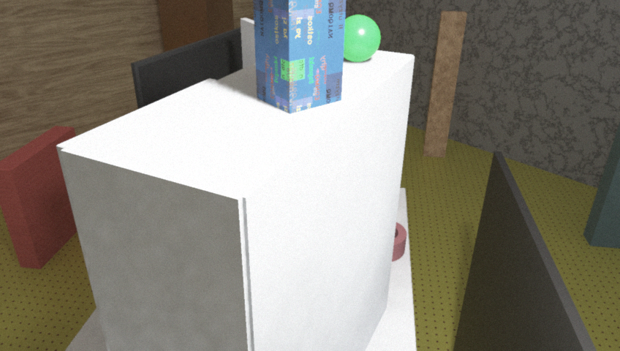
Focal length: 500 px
Would you say the ball near (x=360, y=38) sits under 200 centimetres away from the camera? Answer yes or no.
=> Yes.
From where this photo was taken, how far away is the surface at (x=203, y=145) (centimeters)?
=> 47.5 centimetres.
Q: distance between the ball near (x=360, y=38) and the surface at (x=66, y=216) (centimeters)?
=> 217.0 centimetres.
Let me know the depth of the surface at (x=487, y=220). I need it in centimeters.
=> 141.0 centimetres.
Between the surface at (x=66, y=216) and the surface at (x=281, y=91), which is nearer the lens?
=> The surface at (x=281, y=91).
Depth order question: does the surface at (x=601, y=349) come after the surface at (x=358, y=338) going away from the camera? Answer yes or no.
=> Yes.
Depth to the surface at (x=402, y=237), please. I need it in centimeters.
=> 116.3 centimetres.
What is the true 3D distance from the surface at (x=402, y=237) to the surface at (x=601, y=349) (centimeters)?
=> 125.9 centimetres.
